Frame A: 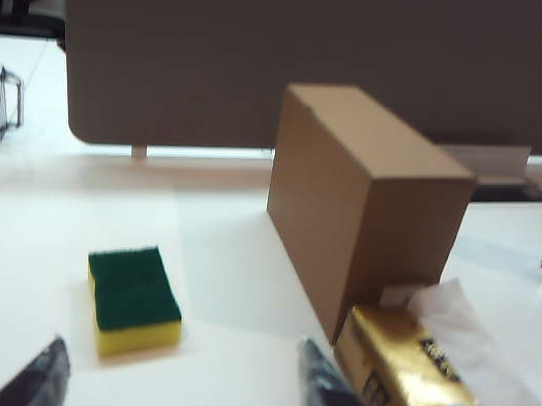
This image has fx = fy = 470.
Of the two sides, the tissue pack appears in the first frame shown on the right.
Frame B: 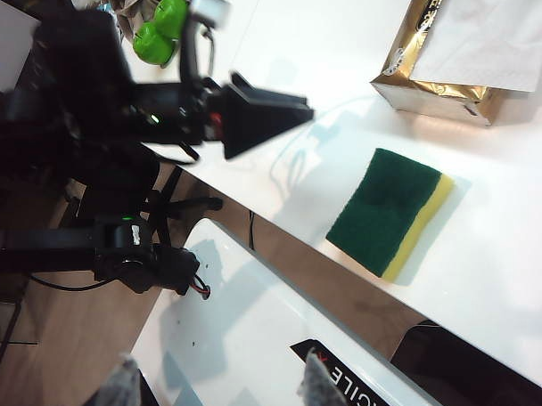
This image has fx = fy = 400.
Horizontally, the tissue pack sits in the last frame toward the right.
